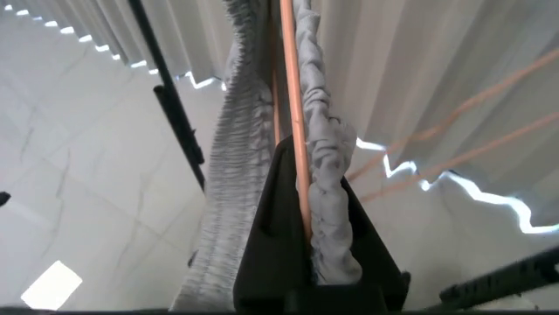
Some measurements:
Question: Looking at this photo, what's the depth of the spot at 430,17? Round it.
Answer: 83cm

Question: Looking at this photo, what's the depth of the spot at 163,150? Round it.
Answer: 143cm

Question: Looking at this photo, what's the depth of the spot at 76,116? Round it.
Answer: 158cm

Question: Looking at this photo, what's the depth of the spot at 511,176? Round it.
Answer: 109cm

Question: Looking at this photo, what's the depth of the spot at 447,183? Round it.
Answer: 127cm

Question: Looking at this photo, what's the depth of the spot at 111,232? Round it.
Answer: 118cm

